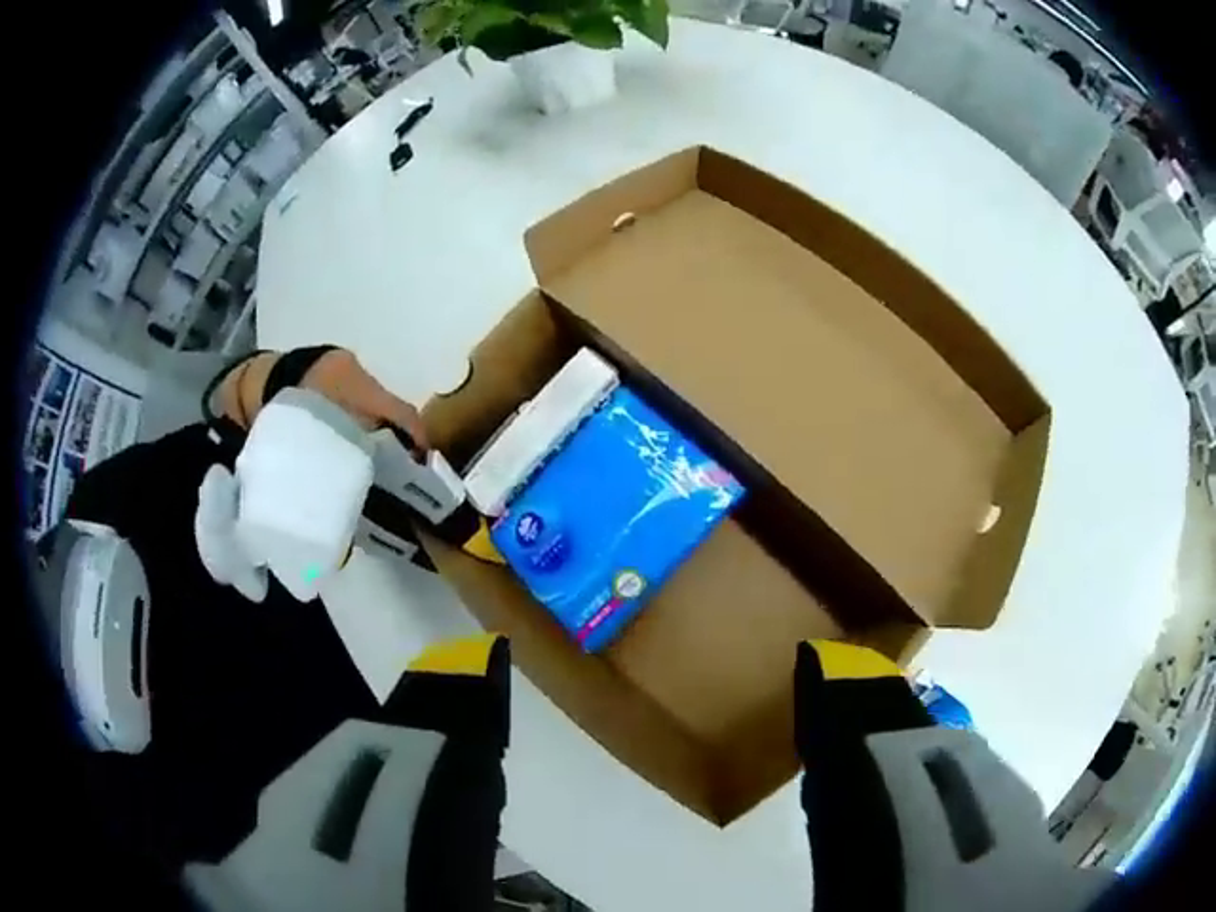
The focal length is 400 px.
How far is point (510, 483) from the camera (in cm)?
22.6
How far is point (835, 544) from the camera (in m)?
0.179
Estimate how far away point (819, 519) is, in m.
0.175
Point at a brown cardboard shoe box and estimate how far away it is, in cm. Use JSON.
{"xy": [880, 432], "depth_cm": 18.4}
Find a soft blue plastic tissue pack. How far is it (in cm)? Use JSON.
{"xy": [631, 494], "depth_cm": 21.9}
